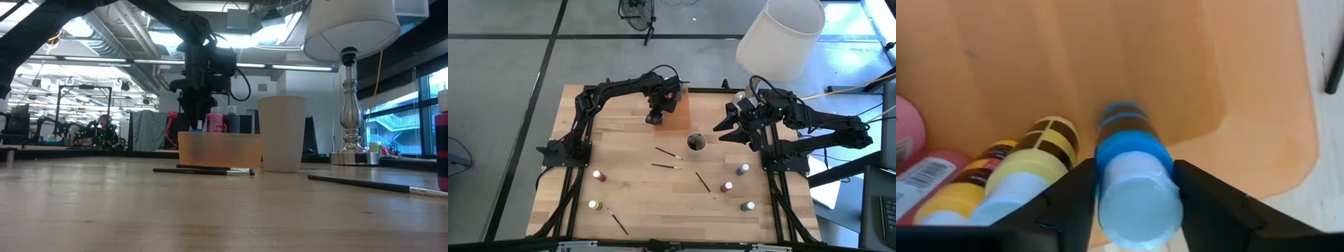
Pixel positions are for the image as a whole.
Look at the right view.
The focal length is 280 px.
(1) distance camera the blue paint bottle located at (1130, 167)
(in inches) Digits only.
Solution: 3.7
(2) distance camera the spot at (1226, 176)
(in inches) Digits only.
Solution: 7.9
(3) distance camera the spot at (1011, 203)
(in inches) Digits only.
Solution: 3.4
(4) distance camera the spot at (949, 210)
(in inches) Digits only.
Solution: 4.2
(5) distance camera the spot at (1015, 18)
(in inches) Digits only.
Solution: 6.4
